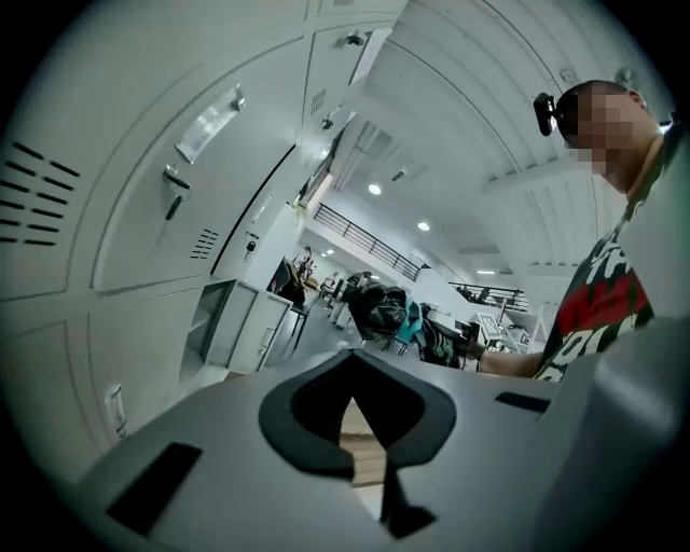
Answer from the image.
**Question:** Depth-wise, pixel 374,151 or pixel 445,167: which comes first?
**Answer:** It's pixel 445,167.

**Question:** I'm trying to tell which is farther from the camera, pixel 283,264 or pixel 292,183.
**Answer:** The farther one is pixel 283,264.

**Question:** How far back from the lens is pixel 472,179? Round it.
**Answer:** 1.4 m or so.

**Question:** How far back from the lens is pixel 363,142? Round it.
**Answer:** 3.9 m.

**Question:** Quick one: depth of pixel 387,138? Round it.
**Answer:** 3.7 m from the camera.

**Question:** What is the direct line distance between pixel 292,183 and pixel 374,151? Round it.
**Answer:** Roughly 5.2 m in a straight line.

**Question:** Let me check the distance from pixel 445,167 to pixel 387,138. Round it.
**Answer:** About 3.5 m.

